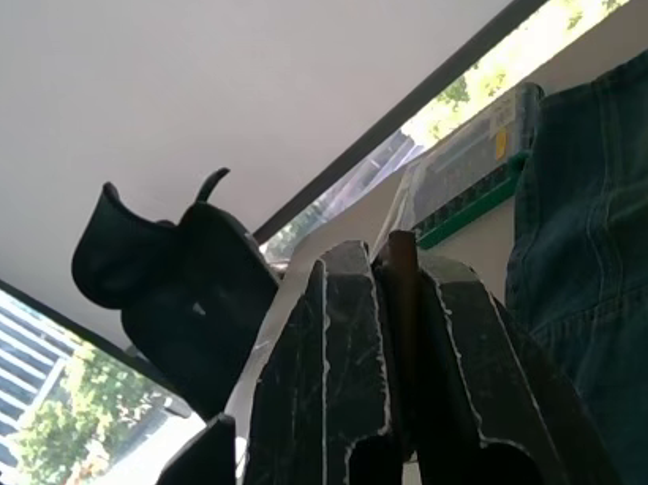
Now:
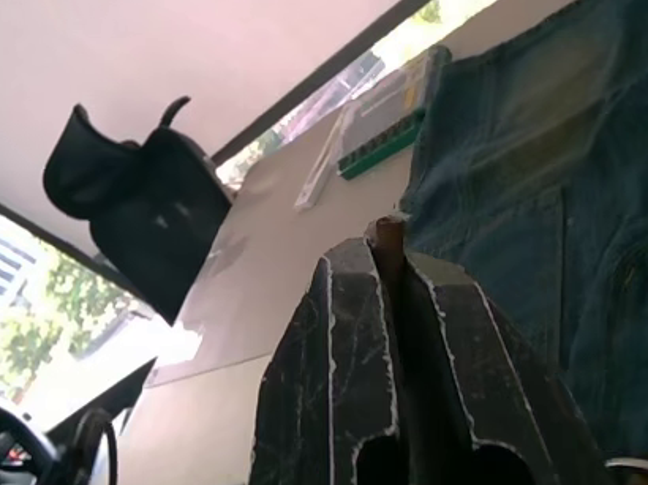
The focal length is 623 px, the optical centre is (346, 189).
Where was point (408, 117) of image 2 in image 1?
[502, 167]
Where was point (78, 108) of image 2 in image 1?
[107, 186]
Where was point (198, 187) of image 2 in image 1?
[240, 268]
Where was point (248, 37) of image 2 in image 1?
[292, 100]
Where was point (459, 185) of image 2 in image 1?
[596, 243]
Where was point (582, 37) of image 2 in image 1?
out of view
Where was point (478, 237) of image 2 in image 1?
[646, 311]
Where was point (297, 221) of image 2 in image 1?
hidden
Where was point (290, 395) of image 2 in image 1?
on the gripper
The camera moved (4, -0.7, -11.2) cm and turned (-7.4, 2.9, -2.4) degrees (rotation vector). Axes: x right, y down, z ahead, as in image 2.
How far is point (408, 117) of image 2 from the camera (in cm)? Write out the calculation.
Match in image 1: (502, 167)
Lens distortion: small
Without the rotation = (502, 167) rotated by (7.4, -2.9, 2.4) degrees = (473, 92)
Disparity in x = 473 − 408 = 65 px
Pixels from centre = 473 − 346 = 127 px
Depth = (focal length × move right − pixels from centre × move ahead) ÷ disparity = (623 × 4 − 127 × (-11.2)) ÷ 65 = (2492 − (-1422.4)) ÷ 65 = 3914.4 ÷ 65 = 60.2 cm
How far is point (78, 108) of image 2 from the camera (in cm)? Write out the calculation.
Match in image 1: (107, 186)
Lens distortion: small
Without the rotation = (107, 186) rotated by (7.4, -2.9, 2.4) degrees = (69, 93)
Disparity in y = 93 − 108 = -15 px
Pixels from centre = 93 − 189 = -96 px
Depth = (focal length × move down − pixels from centre × move ahead) ÷ disparity = (623 × (-0.7) − (-96) × (-11.2)) ÷ (-15) = (-436.1 − 1075.2) ÷ (-15) = -1511.3 ÷ (-15) = 100.8 cm
